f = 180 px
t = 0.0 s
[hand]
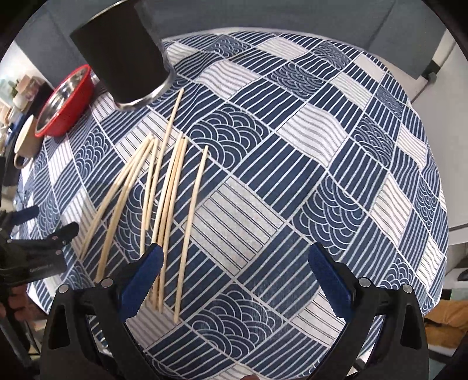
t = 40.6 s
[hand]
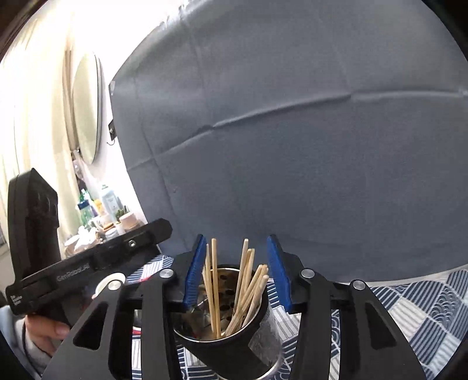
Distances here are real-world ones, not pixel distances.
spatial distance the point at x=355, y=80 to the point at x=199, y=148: 0.266m
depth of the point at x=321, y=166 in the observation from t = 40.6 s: 0.214m
